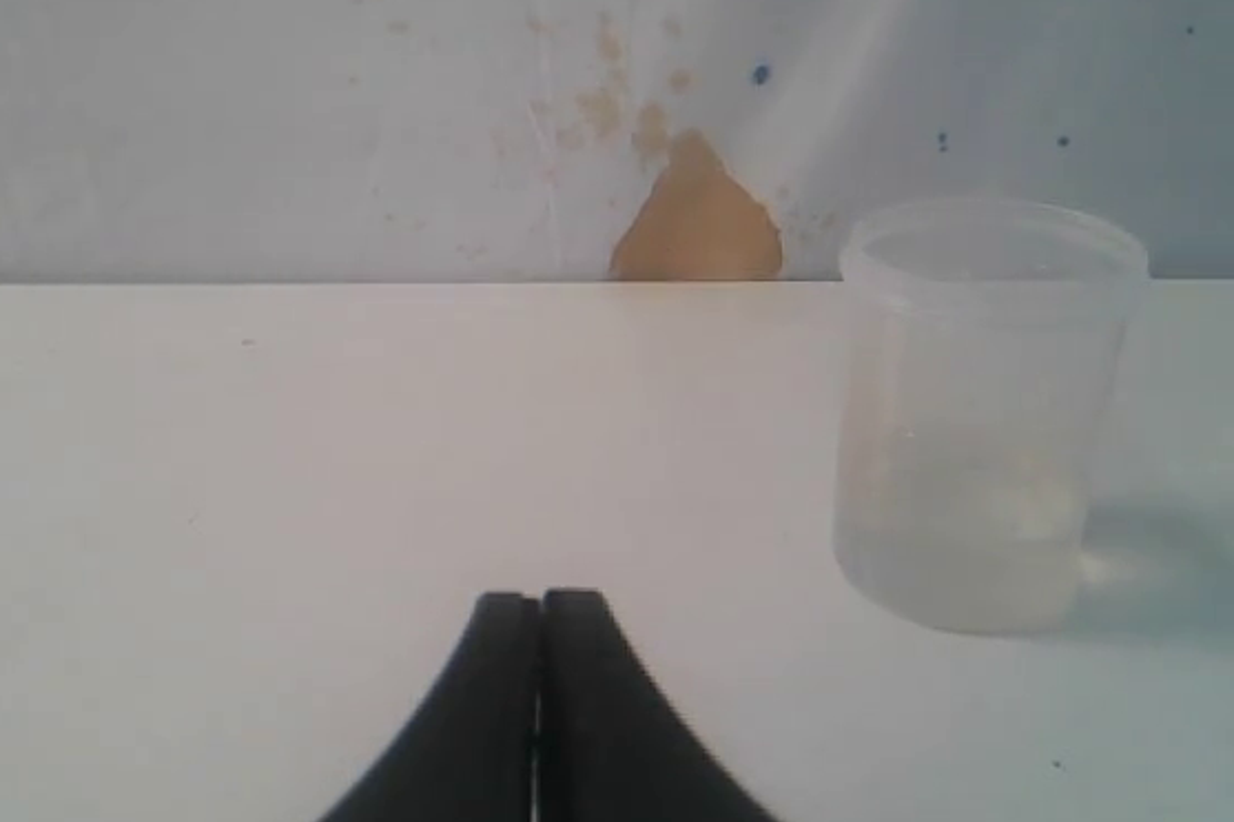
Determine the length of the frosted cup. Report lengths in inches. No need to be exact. Around 6 inches long.
